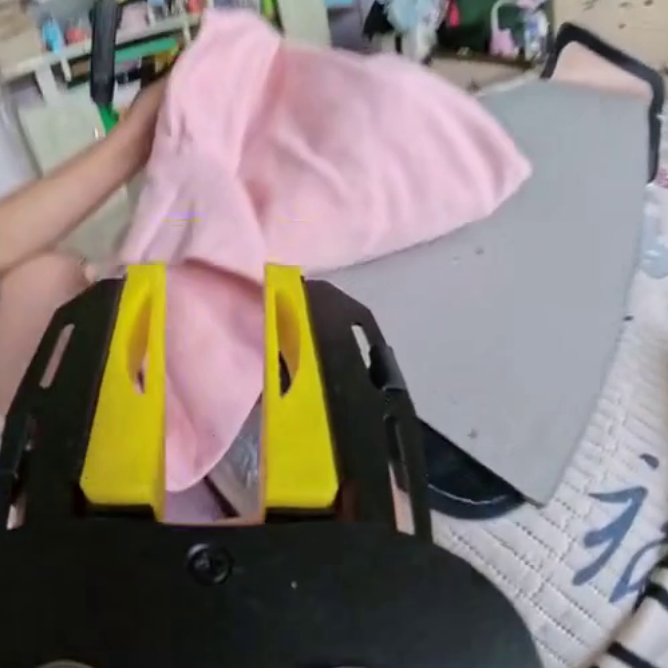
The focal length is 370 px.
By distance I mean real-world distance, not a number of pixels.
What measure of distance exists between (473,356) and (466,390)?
0.027 metres

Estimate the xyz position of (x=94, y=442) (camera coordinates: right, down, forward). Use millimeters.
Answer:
(-43, 22, 60)

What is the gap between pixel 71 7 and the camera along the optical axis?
1.315 metres

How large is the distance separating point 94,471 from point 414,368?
0.735 feet

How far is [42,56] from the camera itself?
45.70 inches

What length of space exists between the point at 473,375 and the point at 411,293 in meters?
0.088

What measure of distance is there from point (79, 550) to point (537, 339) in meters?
0.287

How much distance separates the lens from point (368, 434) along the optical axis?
77 millimetres

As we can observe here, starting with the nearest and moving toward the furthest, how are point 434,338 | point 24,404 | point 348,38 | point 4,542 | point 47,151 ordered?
1. point 4,542
2. point 24,404
3. point 434,338
4. point 47,151
5. point 348,38

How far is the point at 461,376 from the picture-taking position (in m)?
0.251

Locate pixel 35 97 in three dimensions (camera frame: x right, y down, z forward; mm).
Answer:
(-1557, -1281, 1310)

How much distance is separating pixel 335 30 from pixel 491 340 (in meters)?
3.296

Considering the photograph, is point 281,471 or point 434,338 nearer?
point 281,471

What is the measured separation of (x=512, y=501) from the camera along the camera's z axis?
0.689 feet

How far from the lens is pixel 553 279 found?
308 mm

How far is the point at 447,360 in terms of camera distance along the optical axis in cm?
26.1

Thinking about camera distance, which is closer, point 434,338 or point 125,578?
point 125,578

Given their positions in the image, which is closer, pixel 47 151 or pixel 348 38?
pixel 47 151

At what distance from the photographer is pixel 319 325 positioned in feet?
0.316

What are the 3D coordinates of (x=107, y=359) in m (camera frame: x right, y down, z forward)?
(-0.050, 0.007, 0.074)

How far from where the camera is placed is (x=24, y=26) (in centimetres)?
102.4

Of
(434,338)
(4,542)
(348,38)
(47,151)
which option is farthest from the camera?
(348,38)
